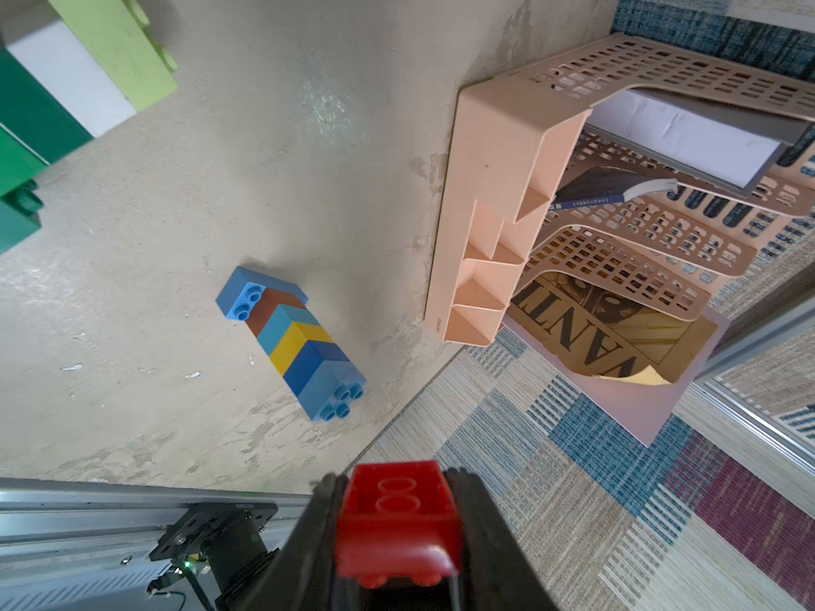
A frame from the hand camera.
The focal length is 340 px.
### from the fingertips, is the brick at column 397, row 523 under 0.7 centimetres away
No.

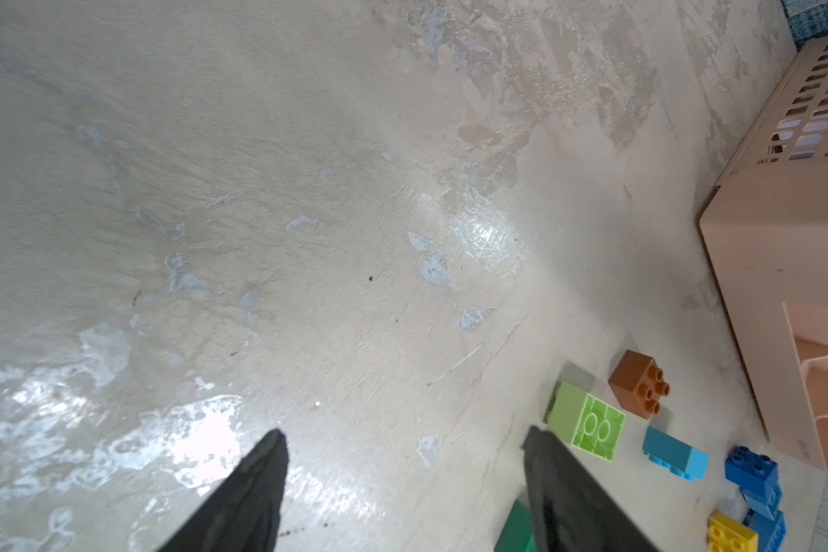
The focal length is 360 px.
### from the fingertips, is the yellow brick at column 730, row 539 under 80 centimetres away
Yes.

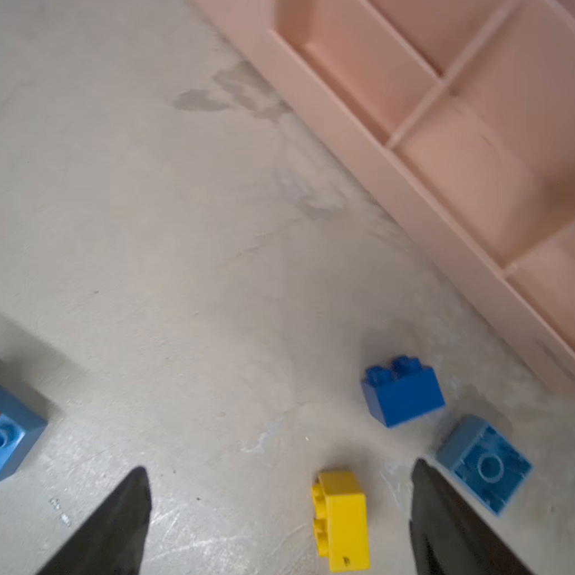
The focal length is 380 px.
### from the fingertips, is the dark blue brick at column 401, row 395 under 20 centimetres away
Yes.

